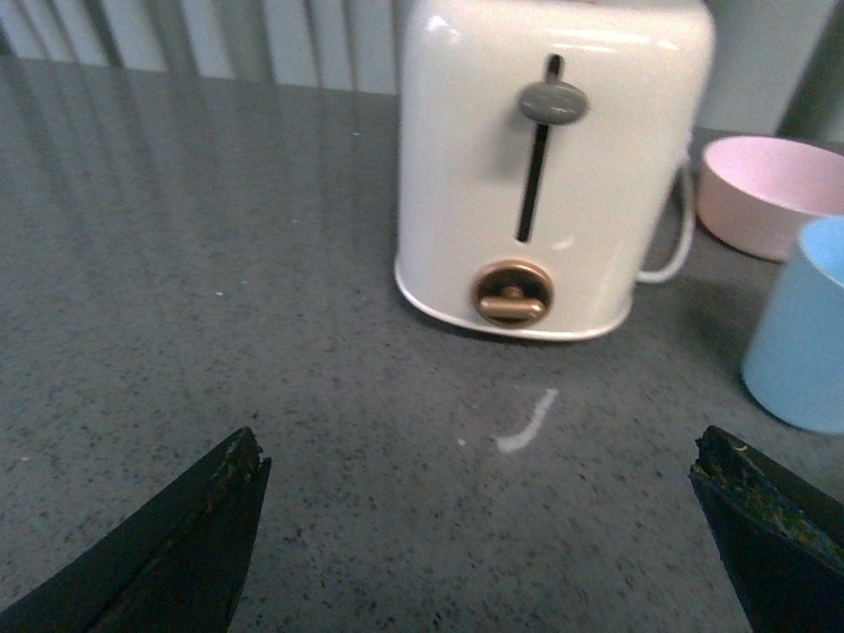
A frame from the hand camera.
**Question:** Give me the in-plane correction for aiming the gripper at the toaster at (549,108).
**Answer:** right by 3.4 centimeters, up by 4.4 centimeters

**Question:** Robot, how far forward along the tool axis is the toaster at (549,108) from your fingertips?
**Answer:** 11.0 centimeters

